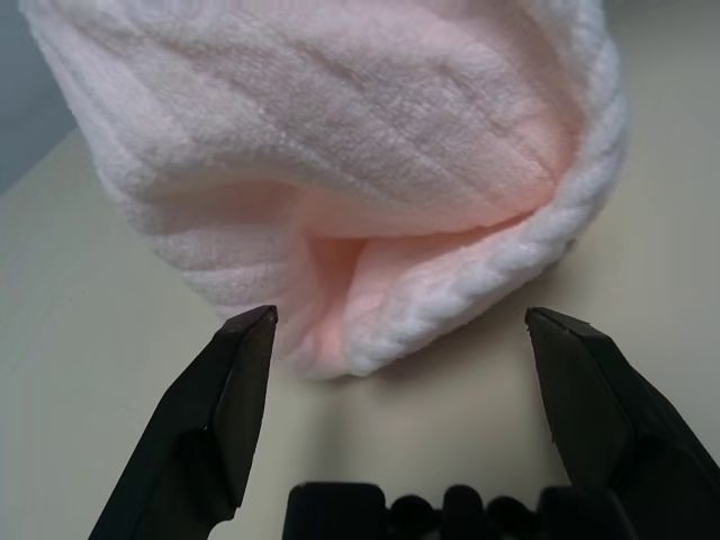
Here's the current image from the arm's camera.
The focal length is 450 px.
Operator: Let me know the depth of pixel <452, 34>. Report lengths in mm. Leave out the unit.
Robot: 91
Operator: How far does the towel at pixel <360, 169> lie from the point of view of this shot? Report lengths in mm. Leave out the unit.
Robot: 105
Operator: Does pixel <315, 51> lie beyond 130mm of the camera?
Robot: no
Operator: Looking at this photo, what's the depth of pixel <483, 96>? Report lengths in mm. Leave out the unit.
Robot: 95
